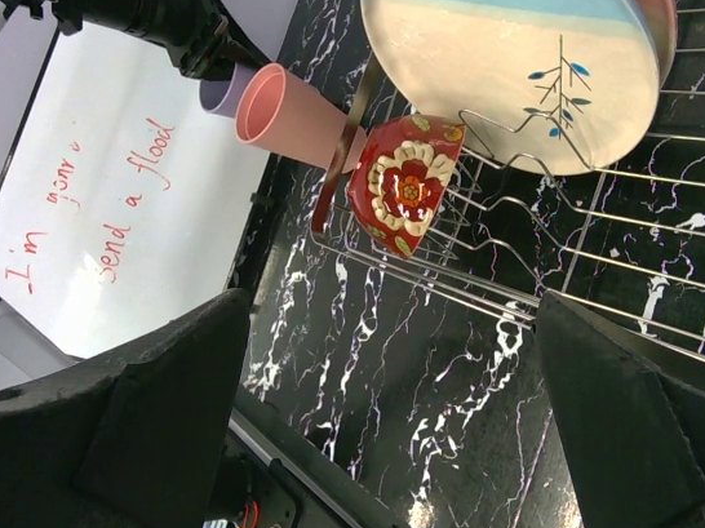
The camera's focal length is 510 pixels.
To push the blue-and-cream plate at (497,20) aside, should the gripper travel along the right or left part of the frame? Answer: right
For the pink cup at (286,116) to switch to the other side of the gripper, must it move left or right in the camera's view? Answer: right
